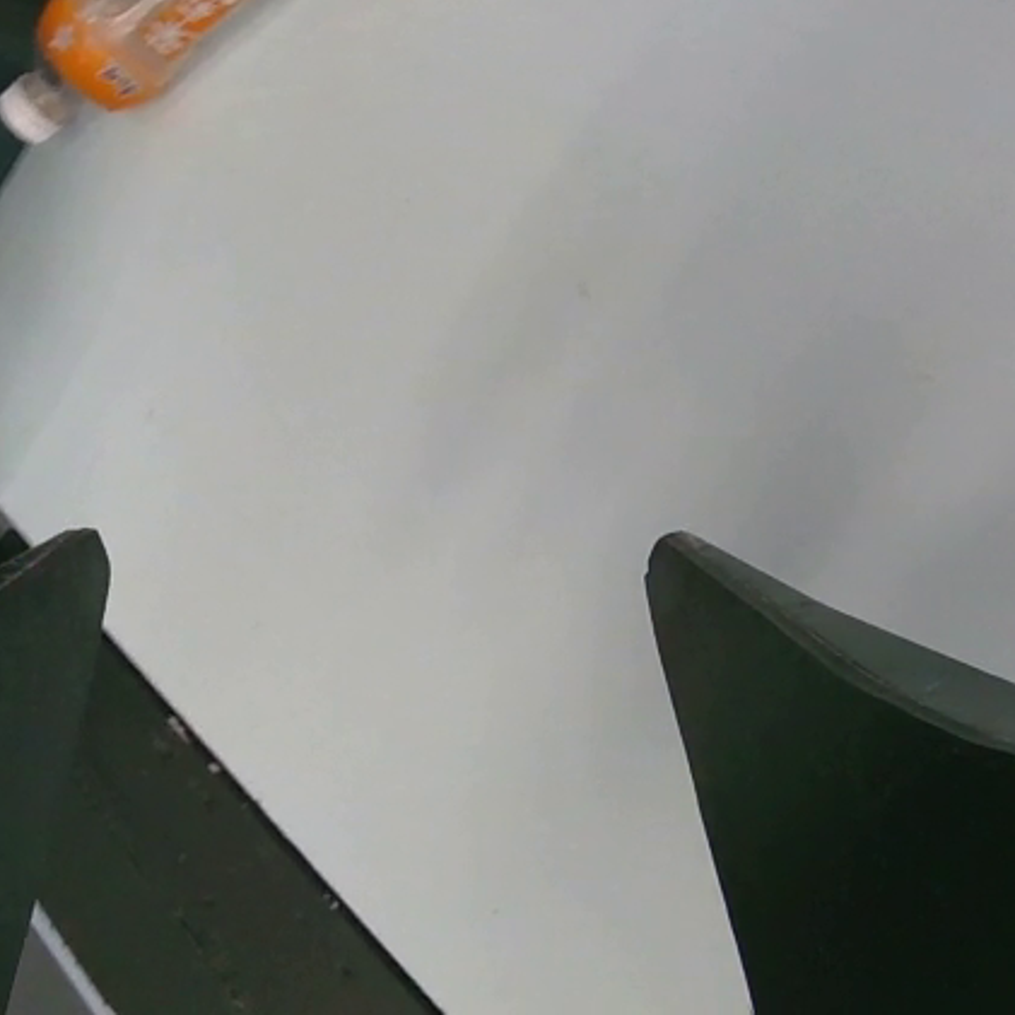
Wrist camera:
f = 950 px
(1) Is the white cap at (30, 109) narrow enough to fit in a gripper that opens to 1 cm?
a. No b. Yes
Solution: a
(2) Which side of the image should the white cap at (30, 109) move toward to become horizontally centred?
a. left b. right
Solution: b
